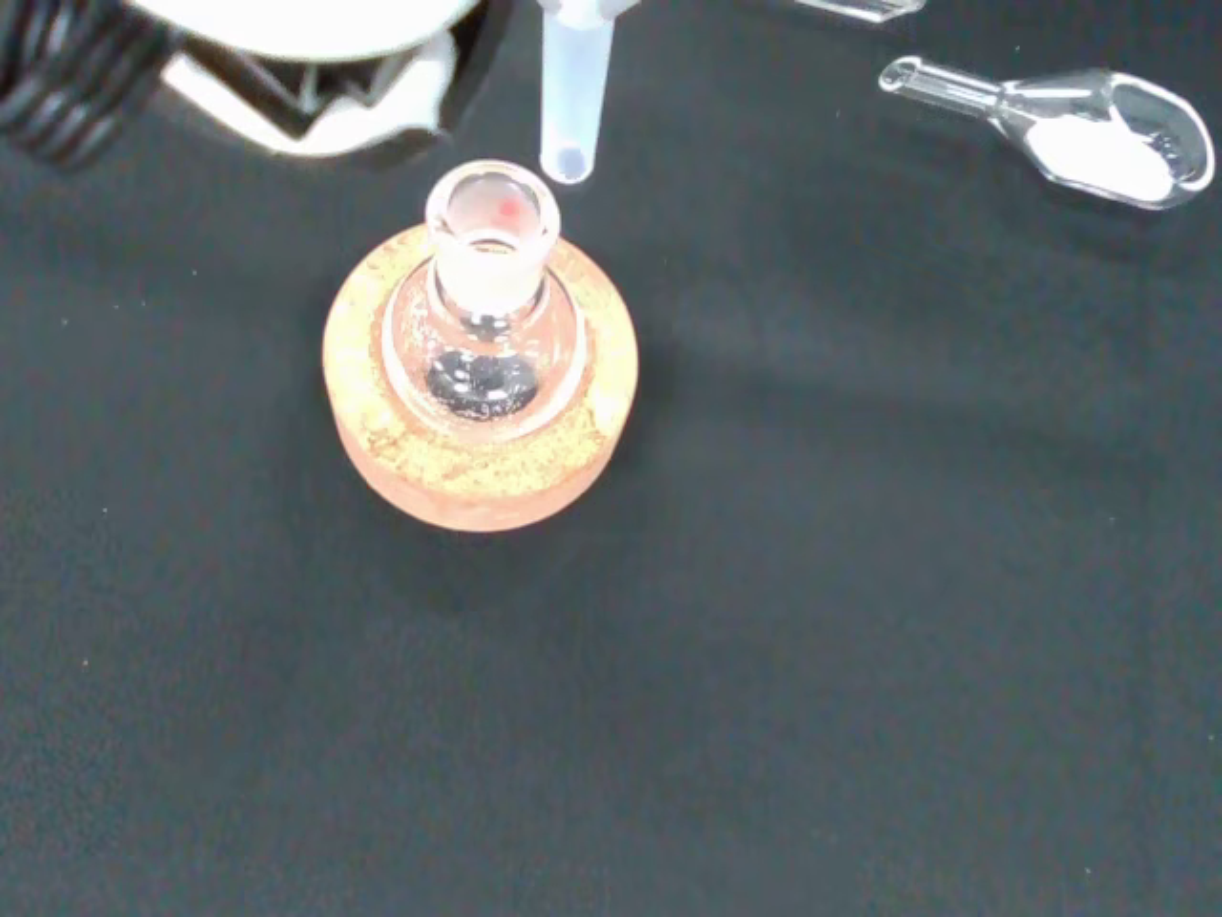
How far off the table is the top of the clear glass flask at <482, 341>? 9.0 centimeters.
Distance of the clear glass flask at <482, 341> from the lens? 26.4 centimeters.
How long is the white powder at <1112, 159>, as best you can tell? 4.9 centimeters.
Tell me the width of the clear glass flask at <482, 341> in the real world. 4.3 centimeters.
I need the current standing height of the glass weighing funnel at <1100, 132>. 2.3 centimeters.
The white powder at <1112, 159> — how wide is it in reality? 1.9 centimeters.
